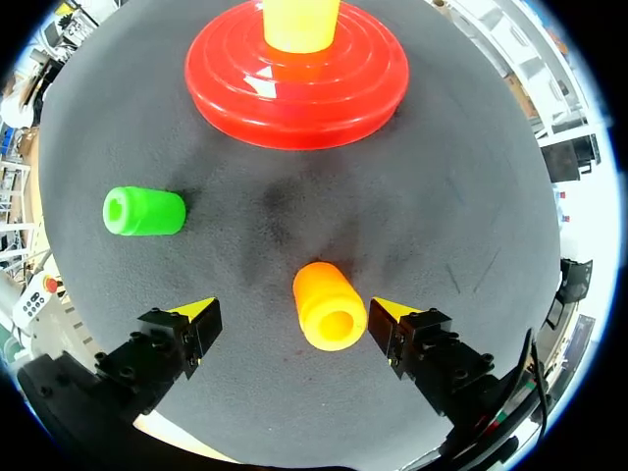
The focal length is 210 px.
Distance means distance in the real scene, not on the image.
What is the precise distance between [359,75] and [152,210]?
0.144m

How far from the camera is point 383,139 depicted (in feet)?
0.409

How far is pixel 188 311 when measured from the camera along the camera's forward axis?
8.0 cm

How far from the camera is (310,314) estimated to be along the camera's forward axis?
0.239 ft

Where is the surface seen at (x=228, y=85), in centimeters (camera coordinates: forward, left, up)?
(9.5, 4.4, 8.5)

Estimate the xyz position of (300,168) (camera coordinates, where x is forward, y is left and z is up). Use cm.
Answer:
(12.3, 0.1, 3.7)

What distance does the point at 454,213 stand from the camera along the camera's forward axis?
12.9 cm

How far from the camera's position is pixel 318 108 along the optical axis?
0.326ft

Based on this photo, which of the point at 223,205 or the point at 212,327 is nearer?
the point at 212,327

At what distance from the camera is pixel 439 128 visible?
0.127m

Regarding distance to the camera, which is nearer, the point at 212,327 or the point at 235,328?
the point at 212,327

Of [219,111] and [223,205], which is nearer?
[219,111]

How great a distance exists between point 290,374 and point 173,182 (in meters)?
0.161

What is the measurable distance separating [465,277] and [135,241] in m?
0.263

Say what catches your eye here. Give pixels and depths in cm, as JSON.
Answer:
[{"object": "green cylinder", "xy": [144, 212], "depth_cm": 8.1}, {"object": "orange cylinder", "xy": [329, 306], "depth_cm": 7.2}]

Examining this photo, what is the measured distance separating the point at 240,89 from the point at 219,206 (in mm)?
73

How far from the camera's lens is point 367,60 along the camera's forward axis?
0.100 meters

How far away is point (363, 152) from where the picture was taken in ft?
0.408
